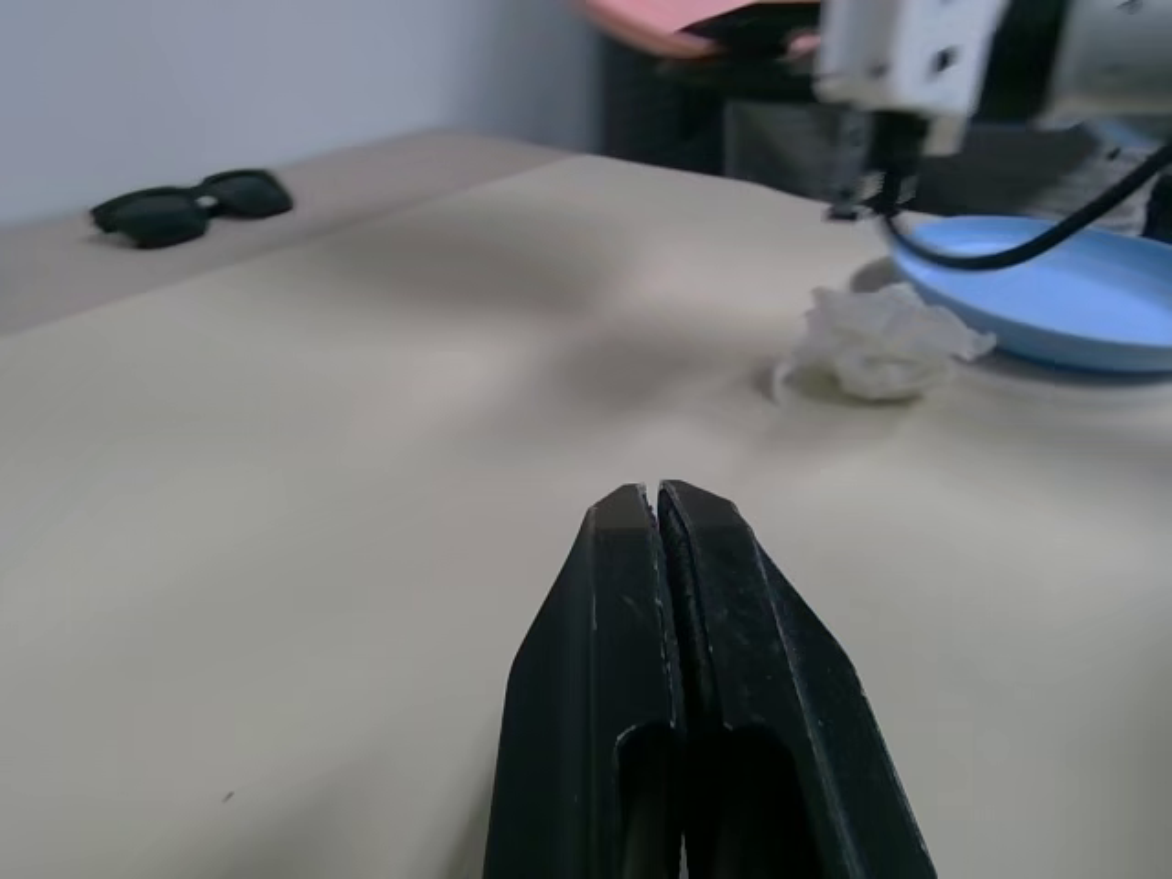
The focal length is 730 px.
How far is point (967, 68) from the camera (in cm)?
22.5
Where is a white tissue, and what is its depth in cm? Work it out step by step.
Position in the image: (889, 347)
Opposite edges: (814, 308), (949, 373)
Size in the image = sqrt((949 - 814)**2 + (373 - 308)**2) = 150 px
Physical size ~ 6.4 cm
Distance from the camera = focal length * physical size / size in the image = 730 * 6.4 / 150 = 31.1 cm
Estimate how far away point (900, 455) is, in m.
0.29
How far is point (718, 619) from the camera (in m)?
0.07
